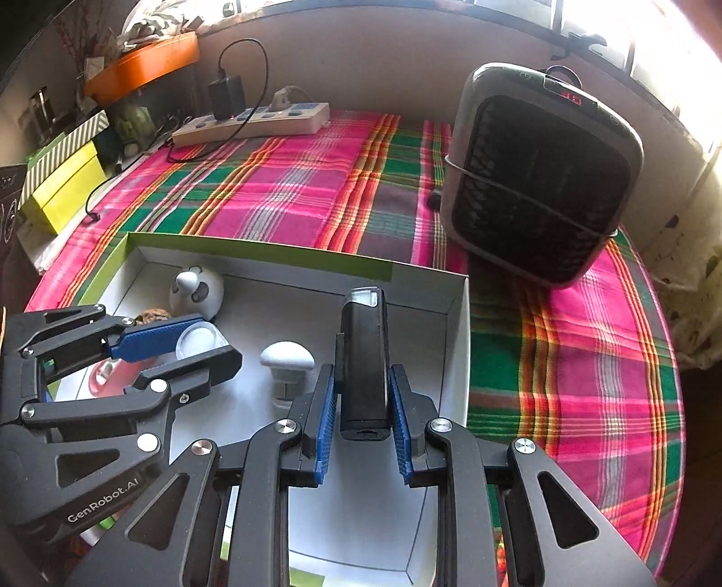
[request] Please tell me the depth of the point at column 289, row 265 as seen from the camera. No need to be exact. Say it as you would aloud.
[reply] Fifteen centimetres.
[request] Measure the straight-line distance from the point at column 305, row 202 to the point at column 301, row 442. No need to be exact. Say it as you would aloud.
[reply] Nineteen centimetres.
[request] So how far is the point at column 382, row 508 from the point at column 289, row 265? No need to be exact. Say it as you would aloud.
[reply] Thirteen centimetres.
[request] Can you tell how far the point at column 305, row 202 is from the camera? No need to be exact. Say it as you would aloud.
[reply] Twenty-two centimetres.
